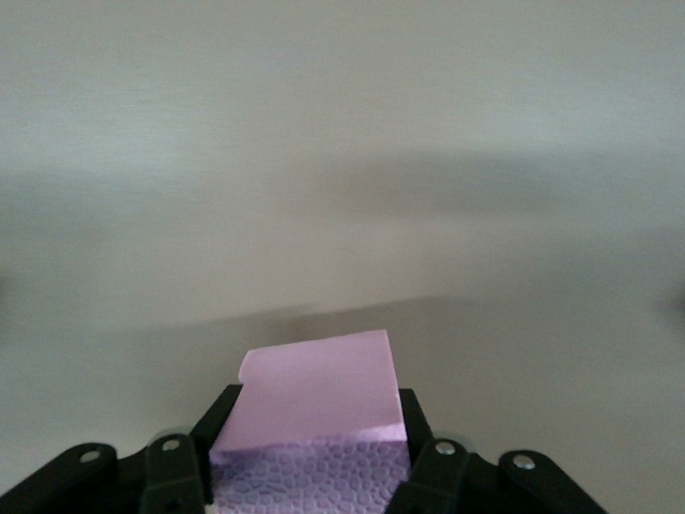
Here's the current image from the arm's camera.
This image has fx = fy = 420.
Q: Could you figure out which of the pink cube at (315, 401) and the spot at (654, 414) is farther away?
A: spot at (654, 414)
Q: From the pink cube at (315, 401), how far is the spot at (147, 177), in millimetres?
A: 146
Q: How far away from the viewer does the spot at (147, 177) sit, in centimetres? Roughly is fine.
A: 21
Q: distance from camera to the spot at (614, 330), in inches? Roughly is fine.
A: 10
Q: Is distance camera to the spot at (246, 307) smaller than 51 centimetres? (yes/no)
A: yes
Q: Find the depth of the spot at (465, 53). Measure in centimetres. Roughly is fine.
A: 20
